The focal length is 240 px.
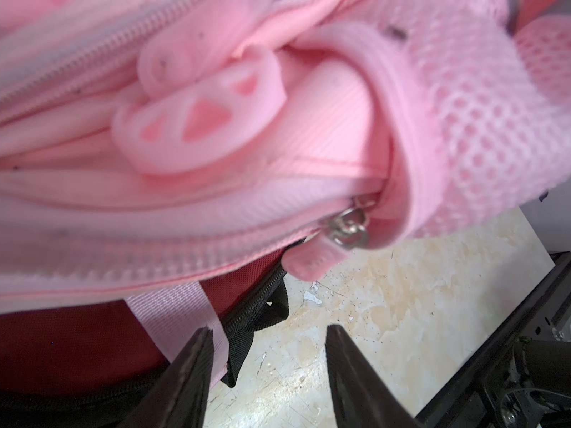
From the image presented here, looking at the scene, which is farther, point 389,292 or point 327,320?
point 389,292

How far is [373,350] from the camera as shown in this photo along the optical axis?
257 millimetres

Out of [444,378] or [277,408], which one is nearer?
[277,408]

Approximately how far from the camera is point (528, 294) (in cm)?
41.9

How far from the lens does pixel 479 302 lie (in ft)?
1.18

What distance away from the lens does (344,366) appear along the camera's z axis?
0.246 feet

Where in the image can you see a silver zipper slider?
(348,229)

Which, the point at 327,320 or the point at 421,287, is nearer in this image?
the point at 327,320

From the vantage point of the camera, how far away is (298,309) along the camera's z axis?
0.767 ft

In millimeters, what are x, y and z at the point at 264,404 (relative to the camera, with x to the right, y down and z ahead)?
(-17, 144, 195)

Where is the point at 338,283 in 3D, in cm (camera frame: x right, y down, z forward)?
(5.5, 6.9, 26.4)

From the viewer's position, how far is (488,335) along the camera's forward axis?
342 millimetres

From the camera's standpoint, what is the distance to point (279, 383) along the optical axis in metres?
0.20

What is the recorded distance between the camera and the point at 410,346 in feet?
0.92

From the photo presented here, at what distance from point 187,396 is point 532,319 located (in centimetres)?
50.3

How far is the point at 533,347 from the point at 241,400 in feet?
1.22

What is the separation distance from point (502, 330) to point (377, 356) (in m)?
0.22

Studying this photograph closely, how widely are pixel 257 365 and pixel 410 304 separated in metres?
0.20
